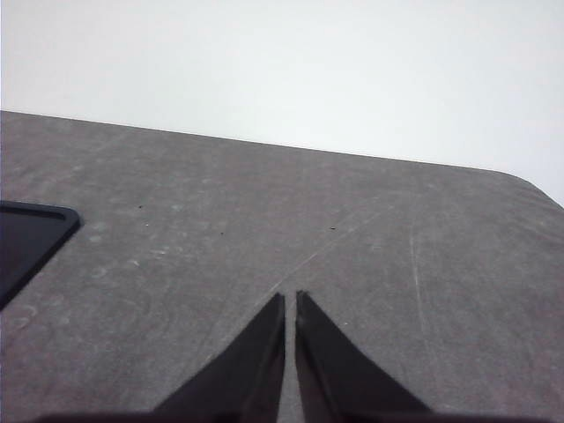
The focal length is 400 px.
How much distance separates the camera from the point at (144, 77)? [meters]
0.679 meters

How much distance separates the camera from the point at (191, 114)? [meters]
0.706 meters

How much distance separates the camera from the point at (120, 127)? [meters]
0.708 meters

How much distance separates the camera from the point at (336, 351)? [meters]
0.087 meters

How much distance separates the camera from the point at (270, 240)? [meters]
0.435 meters

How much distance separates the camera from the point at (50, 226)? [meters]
0.397 meters

